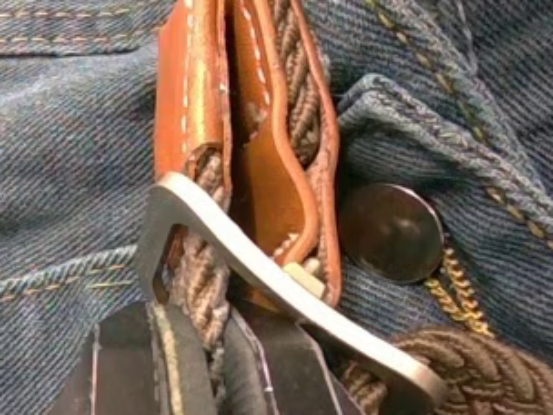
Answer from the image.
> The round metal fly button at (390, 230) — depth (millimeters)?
100 mm
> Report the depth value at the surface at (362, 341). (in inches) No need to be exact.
3 in
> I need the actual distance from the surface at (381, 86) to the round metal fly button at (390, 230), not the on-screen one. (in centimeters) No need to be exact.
2 cm
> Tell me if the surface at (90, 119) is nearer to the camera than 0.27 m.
yes
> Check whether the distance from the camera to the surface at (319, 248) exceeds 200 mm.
no
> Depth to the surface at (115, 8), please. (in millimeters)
145 mm
